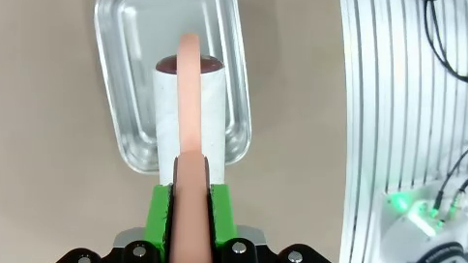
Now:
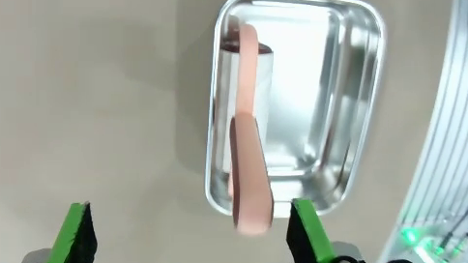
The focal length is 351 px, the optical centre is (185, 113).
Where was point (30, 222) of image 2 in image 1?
[12, 219]
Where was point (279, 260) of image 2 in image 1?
hidden
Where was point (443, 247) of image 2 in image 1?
[437, 208]
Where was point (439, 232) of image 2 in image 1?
[431, 194]
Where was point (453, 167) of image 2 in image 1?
[427, 123]
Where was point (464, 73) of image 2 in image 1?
[407, 24]
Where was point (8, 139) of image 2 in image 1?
out of view
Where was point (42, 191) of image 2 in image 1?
[15, 188]
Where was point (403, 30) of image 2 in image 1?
out of view
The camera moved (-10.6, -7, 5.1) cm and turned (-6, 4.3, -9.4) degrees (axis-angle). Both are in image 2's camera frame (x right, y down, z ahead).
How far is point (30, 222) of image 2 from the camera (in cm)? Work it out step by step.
Same point in image 1: (12, 219)
Lens distortion: too large to triangulate
Depth by eye: about 37.0 cm
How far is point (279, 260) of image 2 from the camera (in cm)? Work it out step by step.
Same point in image 1: hidden, so can't triangulate
Depth by eye: about 38.4 cm
